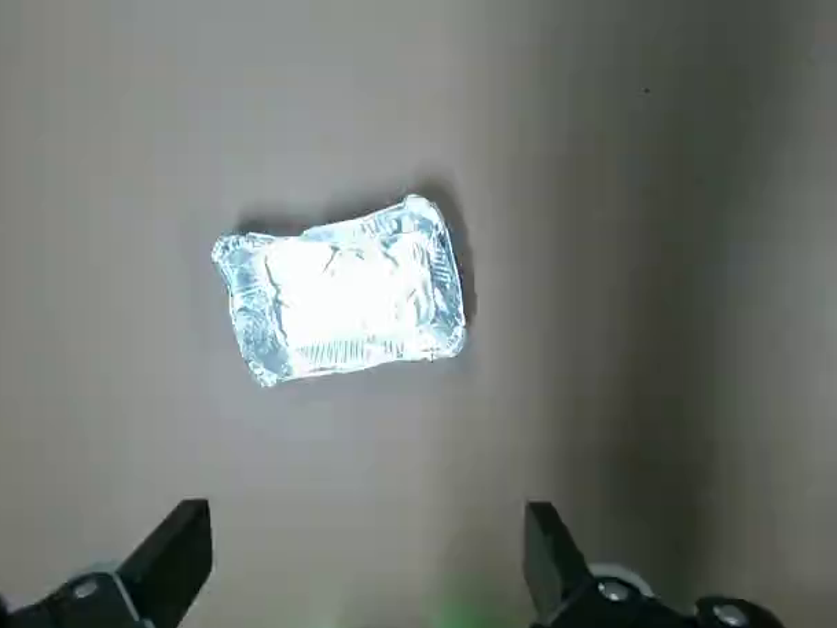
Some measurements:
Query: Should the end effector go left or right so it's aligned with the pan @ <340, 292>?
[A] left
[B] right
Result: A
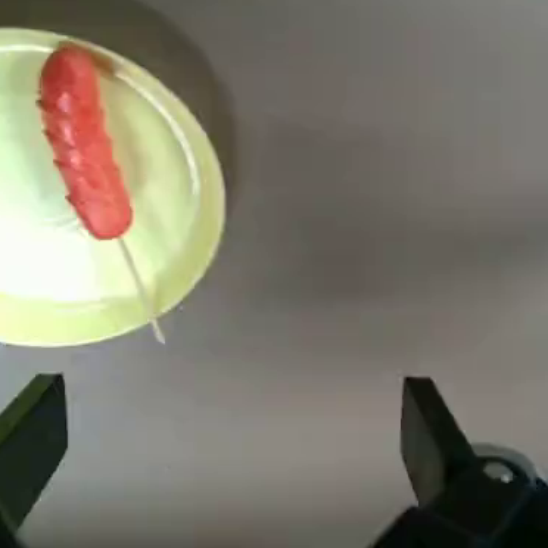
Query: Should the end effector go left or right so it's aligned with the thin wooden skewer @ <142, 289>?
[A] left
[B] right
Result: A
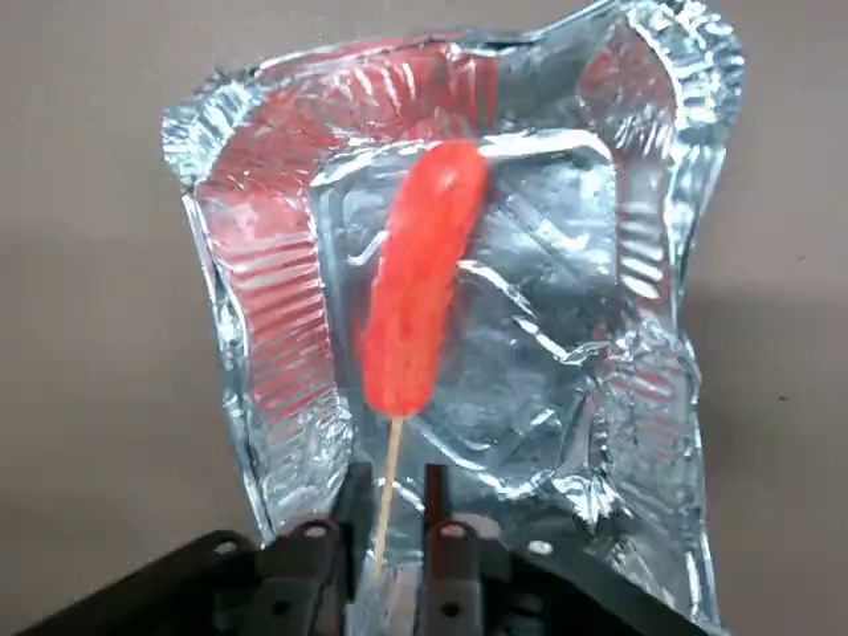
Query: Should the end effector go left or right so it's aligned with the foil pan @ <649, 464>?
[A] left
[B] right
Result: B
